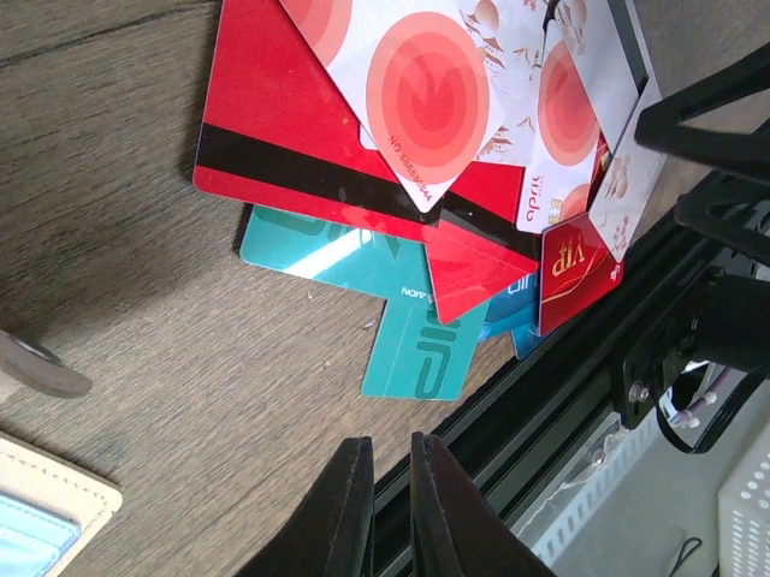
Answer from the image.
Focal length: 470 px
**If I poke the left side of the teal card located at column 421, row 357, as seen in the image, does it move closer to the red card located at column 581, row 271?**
Yes

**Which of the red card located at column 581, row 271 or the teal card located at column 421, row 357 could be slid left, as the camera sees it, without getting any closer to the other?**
The teal card

